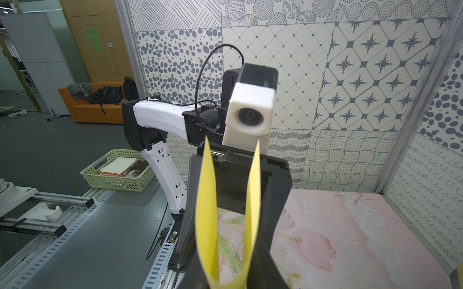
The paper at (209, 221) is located 2.6 centimetres from the end effector's fingertips.
